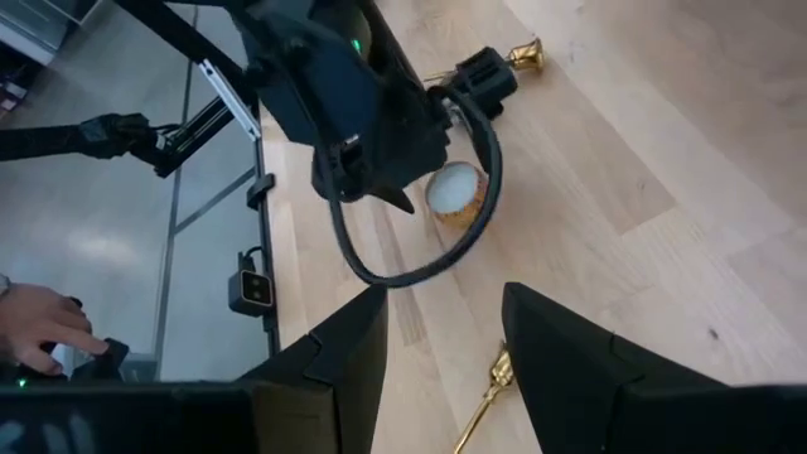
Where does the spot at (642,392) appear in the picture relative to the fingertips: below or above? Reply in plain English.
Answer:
In the picture, the spot at (642,392) is below the fingertips.
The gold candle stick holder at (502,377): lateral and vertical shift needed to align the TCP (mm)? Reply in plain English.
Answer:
Shift it 67 mm to the right and 170 mm down.
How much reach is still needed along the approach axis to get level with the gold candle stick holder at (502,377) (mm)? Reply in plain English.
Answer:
The gold candle stick holder at (502,377): 169 mm.
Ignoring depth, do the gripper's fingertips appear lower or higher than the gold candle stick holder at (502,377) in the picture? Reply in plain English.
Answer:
In the picture, the gripper's fingertips appear higher than the gold candle stick holder at (502,377).
